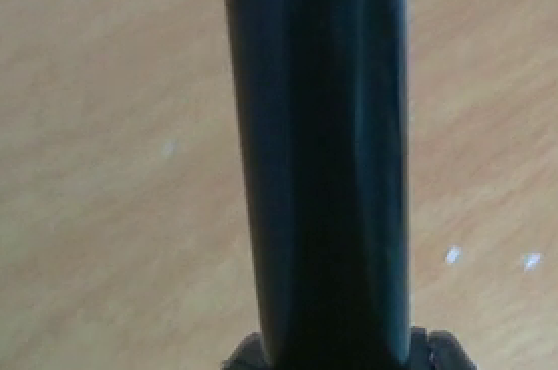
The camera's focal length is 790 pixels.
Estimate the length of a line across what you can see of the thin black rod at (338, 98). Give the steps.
Actual span ≈ 1.3 cm
Endpoints: (239, 103), (404, 96)
Span in the image = √((404 - 239)² + (103 - 96)²) = 165 px
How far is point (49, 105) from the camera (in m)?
0.313
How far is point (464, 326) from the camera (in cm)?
30.0
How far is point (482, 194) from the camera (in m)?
0.318
